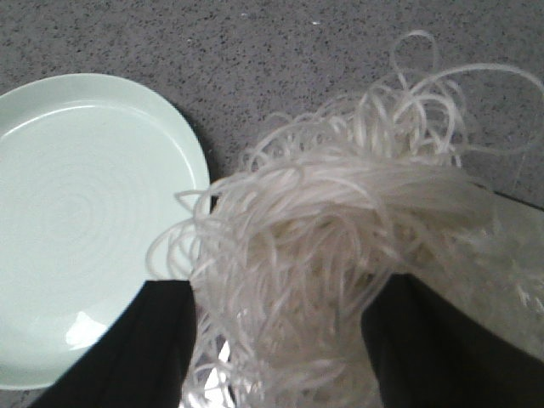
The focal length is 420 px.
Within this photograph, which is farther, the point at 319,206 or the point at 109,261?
the point at 109,261

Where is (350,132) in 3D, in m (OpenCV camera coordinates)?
(0.031, -0.024, 0.160)

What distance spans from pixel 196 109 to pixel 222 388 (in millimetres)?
172

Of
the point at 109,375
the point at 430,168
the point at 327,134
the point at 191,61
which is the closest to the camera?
the point at 109,375

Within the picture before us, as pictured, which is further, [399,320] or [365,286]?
[365,286]

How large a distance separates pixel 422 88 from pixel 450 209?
0.521ft

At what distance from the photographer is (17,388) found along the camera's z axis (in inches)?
8.10

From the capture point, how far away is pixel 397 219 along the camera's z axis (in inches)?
5.14

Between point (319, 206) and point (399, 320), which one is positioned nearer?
point (399, 320)

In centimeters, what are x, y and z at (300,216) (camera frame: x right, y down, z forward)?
(1.0, 0.7, 13.5)

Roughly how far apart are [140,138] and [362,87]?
14.9 centimetres

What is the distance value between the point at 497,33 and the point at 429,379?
0.28 metres

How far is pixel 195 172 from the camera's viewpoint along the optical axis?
0.813 feet

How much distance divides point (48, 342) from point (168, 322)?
0.568 ft

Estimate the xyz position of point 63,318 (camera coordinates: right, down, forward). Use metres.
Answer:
(-0.114, 0.068, 0.233)

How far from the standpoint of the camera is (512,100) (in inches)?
10.51

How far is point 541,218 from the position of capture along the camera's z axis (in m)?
0.20

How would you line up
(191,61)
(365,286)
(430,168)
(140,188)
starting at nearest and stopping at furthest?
(365,286) → (430,168) → (140,188) → (191,61)

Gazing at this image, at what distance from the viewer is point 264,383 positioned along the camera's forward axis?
0.466 ft

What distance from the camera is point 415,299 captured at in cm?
9.4

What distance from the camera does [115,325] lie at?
0.289 ft

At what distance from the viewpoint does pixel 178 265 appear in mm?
221

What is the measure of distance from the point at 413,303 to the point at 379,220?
3.8cm
